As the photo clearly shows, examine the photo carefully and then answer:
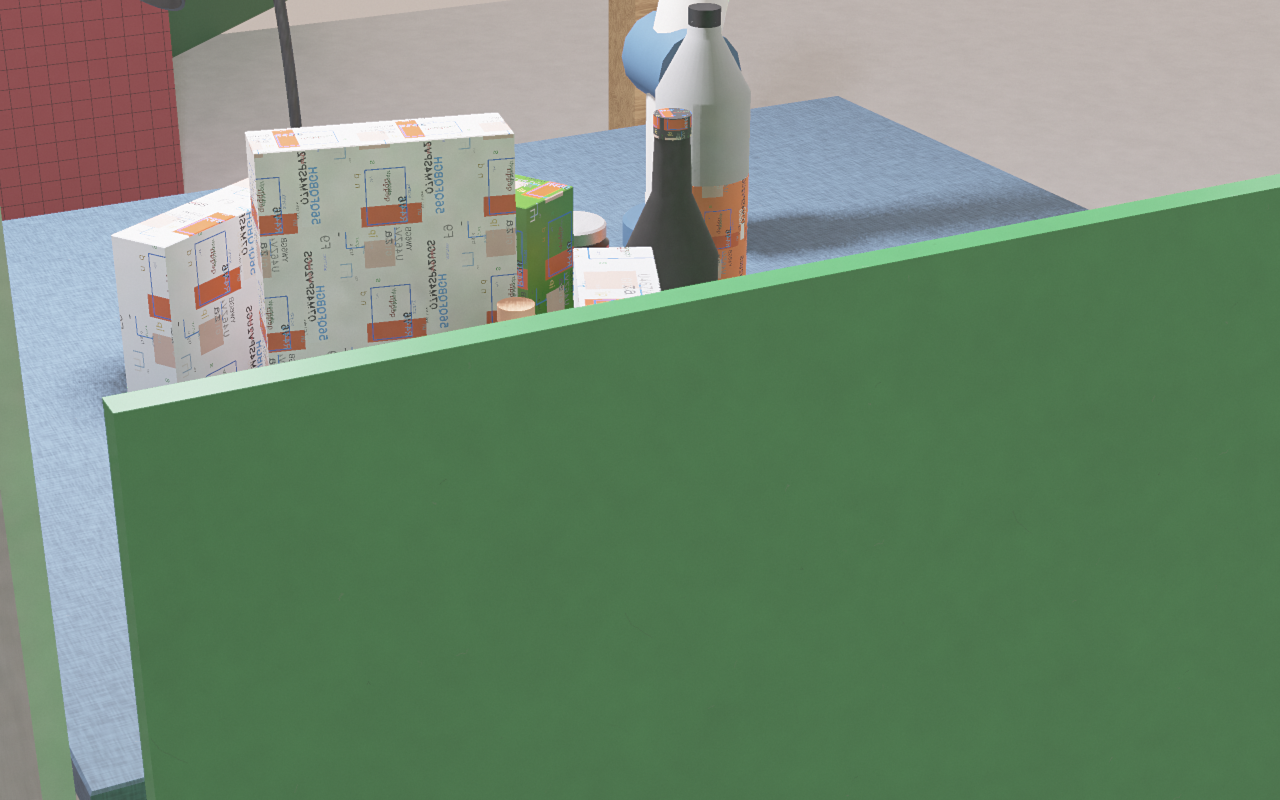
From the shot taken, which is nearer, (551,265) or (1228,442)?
(1228,442)

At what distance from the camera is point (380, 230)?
162.8 centimetres

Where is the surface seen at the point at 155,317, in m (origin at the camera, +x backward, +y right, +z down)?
(-1.678, -0.393, -0.067)

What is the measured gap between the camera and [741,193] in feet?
6.30

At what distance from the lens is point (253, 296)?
1.76 metres

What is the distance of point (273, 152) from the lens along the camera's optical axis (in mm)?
1579

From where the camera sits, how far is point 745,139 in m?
1.90

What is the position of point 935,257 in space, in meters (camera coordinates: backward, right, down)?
(-1.162, 0.166, -0.080)

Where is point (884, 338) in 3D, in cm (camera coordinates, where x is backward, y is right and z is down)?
(-116.7, 13.8, -3.5)

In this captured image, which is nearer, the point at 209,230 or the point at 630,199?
the point at 209,230

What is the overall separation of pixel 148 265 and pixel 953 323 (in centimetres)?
74.7

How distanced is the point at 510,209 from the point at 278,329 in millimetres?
207

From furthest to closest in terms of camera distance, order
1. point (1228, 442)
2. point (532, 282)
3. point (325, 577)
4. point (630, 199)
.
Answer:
point (630, 199)
point (532, 282)
point (1228, 442)
point (325, 577)

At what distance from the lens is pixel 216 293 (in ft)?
5.62

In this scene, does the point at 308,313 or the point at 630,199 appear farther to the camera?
the point at 630,199

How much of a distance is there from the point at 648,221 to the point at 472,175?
0.472ft

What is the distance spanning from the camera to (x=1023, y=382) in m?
1.23

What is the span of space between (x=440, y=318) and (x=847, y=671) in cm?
56.0

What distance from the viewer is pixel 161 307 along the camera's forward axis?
5.481 feet

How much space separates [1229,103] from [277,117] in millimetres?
2521

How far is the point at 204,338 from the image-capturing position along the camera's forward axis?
1711mm

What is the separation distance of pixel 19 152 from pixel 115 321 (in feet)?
8.89

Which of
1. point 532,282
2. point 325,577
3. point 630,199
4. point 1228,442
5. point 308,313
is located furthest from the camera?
point 630,199
